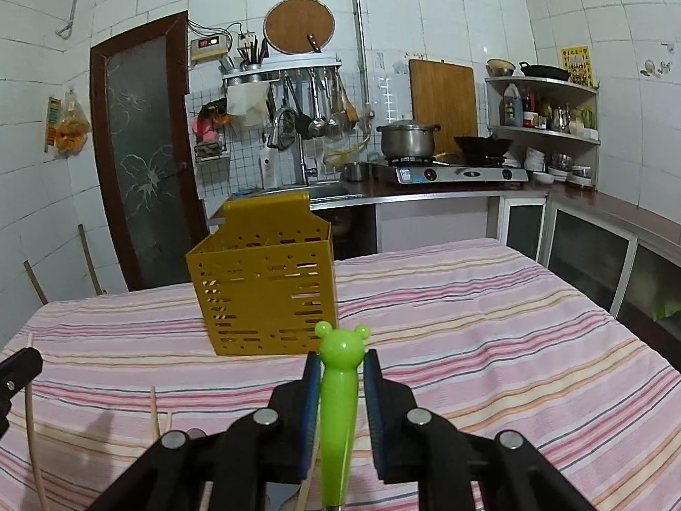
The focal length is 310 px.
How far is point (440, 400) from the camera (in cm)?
24.8
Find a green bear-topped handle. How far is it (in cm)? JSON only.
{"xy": [340, 346], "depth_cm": 11.5}
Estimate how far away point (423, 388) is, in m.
0.267
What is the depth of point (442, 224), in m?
1.230
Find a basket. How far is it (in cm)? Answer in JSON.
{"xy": [263, 274], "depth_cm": 29.5}
